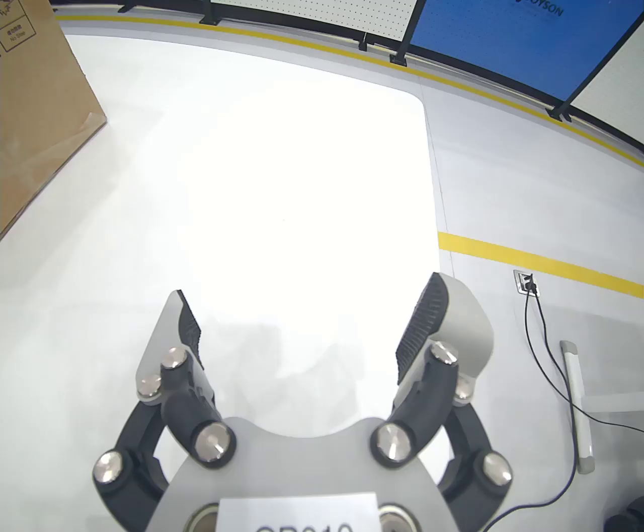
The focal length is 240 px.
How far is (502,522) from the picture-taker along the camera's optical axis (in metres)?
0.629

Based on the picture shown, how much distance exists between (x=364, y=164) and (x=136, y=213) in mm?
248

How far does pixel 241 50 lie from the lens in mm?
1615

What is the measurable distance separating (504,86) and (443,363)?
2.804m

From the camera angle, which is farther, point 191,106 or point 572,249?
point 572,249

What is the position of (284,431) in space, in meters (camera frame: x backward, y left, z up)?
(-0.168, 0.021, -0.115)

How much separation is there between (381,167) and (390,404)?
0.250 meters

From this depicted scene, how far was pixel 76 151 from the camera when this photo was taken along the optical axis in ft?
0.815

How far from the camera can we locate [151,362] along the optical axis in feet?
0.266

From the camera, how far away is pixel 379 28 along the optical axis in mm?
1681

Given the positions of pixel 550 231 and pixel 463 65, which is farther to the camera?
pixel 463 65

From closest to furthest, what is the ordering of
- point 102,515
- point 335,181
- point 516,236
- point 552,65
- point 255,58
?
point 102,515, point 335,181, point 255,58, point 516,236, point 552,65

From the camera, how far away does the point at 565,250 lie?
3.876 ft

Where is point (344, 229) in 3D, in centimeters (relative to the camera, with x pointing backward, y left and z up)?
(-24.5, -3.0, 3.6)

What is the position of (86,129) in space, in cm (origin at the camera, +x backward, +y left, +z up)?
(-25.1, 25.4, 15.3)

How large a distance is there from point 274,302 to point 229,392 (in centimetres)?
7.3

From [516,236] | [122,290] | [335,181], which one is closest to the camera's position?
[122,290]

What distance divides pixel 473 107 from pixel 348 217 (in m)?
2.161

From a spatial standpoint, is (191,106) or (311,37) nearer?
(191,106)

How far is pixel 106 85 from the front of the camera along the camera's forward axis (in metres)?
0.301

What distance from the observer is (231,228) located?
231 mm

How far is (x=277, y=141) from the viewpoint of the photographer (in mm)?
287

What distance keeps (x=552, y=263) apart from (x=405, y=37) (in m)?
1.872
